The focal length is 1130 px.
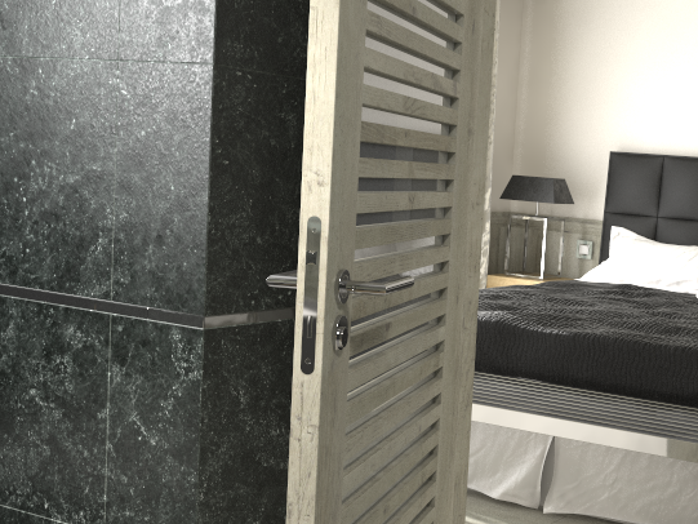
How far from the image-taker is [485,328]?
4.98 m

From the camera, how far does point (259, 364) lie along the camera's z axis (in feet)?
9.12

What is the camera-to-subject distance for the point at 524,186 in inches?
301

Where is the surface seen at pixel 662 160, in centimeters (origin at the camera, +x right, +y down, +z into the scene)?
(207, -69, 736)

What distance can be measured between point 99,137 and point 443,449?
109 cm

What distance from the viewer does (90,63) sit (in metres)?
2.81

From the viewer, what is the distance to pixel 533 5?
26.4 ft

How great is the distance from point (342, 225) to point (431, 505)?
1.08m

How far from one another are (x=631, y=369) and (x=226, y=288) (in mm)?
2375

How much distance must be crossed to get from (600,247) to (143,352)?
535 cm

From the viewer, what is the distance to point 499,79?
7.96 metres

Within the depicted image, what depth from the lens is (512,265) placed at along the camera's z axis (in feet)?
27.0

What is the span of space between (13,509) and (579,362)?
2415mm

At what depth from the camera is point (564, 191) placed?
7611 mm

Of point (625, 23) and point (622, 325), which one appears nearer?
point (622, 325)

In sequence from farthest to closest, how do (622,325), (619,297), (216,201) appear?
(619,297)
(622,325)
(216,201)

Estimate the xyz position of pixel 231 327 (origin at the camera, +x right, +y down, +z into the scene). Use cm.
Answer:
(-26, 15, 270)

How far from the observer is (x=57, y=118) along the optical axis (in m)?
2.89

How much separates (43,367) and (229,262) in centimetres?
59

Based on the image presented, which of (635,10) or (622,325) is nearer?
(622,325)

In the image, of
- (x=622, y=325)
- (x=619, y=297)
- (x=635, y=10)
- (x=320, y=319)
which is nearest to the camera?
(x=320, y=319)

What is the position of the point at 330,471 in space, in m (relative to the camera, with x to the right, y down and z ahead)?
(-0.03, 0.37, 2.07)

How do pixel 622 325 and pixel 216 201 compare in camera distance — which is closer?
pixel 216 201
